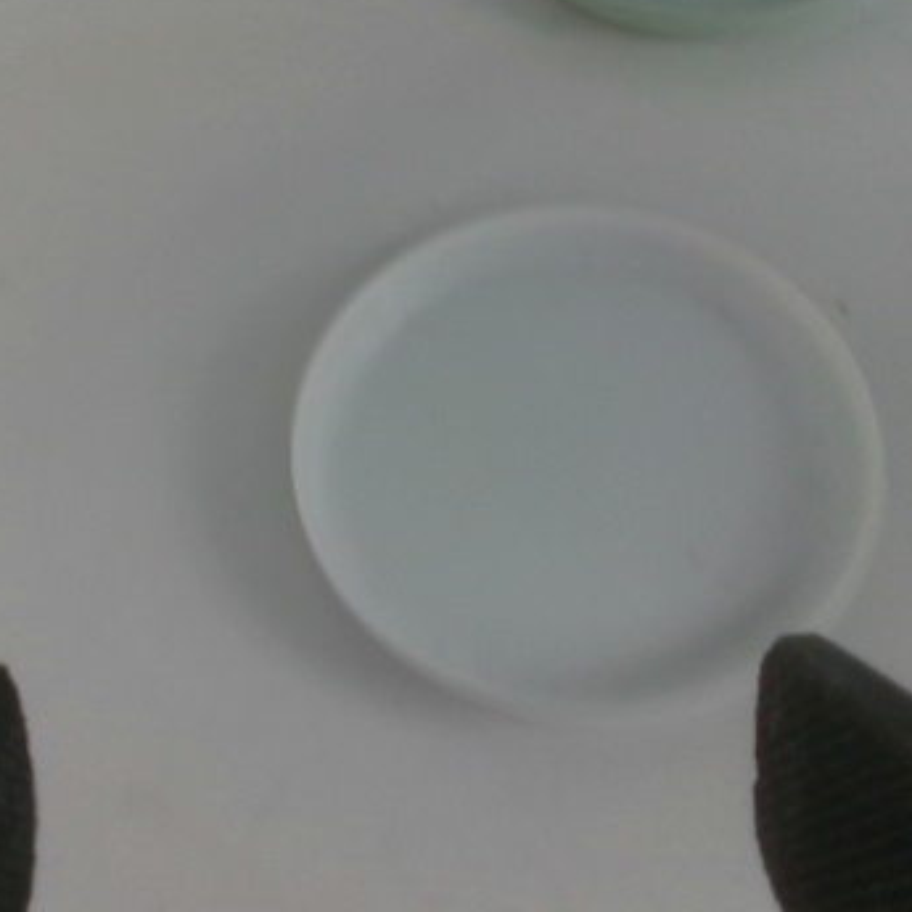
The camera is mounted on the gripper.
From the tips of the fingers, how far forward along the approach axis is the white bowl at pixel (590, 437)? Roughly is fine. Say it as you would aloud.
=> Twenty-eight centimetres.
Relative to my fingertips, how far to the side is the white bowl at pixel (590, 437)? Roughly is fine. Say it as you would aloud.
=> Seven centimetres right.
